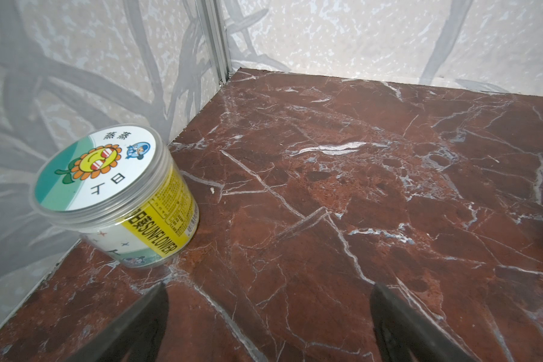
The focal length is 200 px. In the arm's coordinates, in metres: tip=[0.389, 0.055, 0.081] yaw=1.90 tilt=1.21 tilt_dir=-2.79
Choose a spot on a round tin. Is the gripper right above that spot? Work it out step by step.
Round tin: at (109, 190)
Spot straight below the gripper: (274, 325)
Error right in the image ≈ -0.096 m
Error up in the image ≈ 0.052 m
Image right, in the arm's axes = (cos(yaw), sin(yaw)) = (cos(1.90), sin(1.90)) = (-0.323, 0.946)
Image up, in the arm's axes = (-sin(yaw), cos(yaw)) = (-0.946, -0.323)
Move = error right × image right + error up × image up = -0.096 × (-0.323, 0.946) + 0.052 × (-0.946, -0.323) = (-0.018, -0.108) m
Goal = tip + move = (0.389, 0.055) + (-0.018, -0.108) = (0.371, -0.053) m
Distance to move = √((-0.018)² + (-0.108)²) = 0.109 m
Lined up (within 0.02 m)? 0.109 ≥ 0.02, so no
